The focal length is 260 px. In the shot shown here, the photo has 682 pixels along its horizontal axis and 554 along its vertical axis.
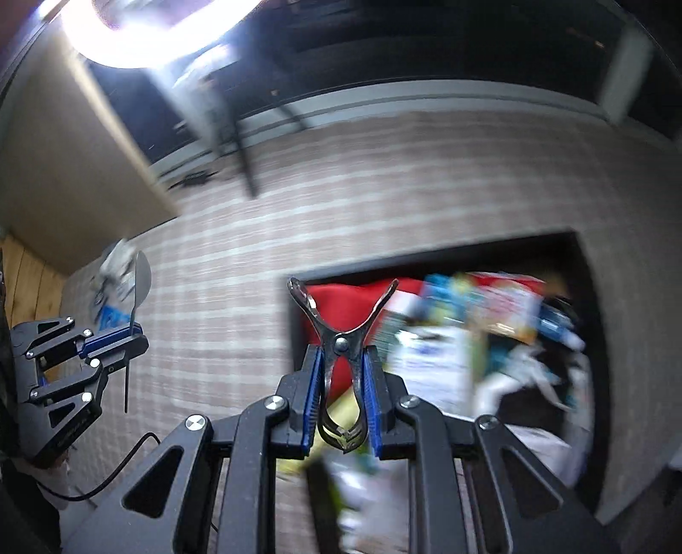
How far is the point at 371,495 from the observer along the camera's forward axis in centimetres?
12.3

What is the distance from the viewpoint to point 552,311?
177 millimetres

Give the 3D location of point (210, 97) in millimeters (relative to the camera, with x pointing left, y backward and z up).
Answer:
(209, -299, 297)

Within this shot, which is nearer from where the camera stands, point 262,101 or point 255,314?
point 255,314

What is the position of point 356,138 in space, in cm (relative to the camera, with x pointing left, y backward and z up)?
(-2.2, -33.2, 20.8)

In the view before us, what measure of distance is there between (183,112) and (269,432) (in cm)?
45.1

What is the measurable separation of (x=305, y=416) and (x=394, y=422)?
0.089ft

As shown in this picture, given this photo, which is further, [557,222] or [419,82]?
[419,82]

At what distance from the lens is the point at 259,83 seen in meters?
0.332

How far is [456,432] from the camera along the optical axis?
0.063 m

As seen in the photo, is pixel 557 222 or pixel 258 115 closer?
pixel 557 222

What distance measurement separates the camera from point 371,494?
0.407 feet

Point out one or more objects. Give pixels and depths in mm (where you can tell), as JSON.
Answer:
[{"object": "metal spring clip", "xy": [341, 345], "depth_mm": 117}, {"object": "dark container", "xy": [570, 257]}, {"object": "beige wall", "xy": [76, 170]}, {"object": "spoon", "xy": [140, 272]}]

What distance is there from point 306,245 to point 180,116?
341 mm

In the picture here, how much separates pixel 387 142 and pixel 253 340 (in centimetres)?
30.6

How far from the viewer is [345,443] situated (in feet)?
0.328

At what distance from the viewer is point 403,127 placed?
326 millimetres

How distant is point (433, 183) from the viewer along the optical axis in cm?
28.9
